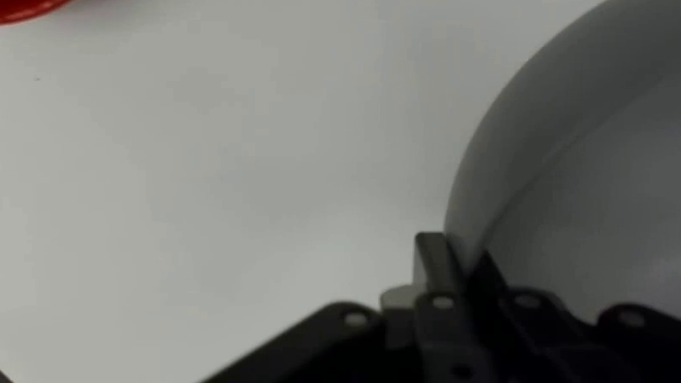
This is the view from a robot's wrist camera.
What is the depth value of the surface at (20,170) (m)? 0.372
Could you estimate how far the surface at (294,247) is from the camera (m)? 0.410
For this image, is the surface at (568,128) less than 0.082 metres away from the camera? no
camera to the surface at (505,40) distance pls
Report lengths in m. 0.351
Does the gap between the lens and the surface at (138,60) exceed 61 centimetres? no
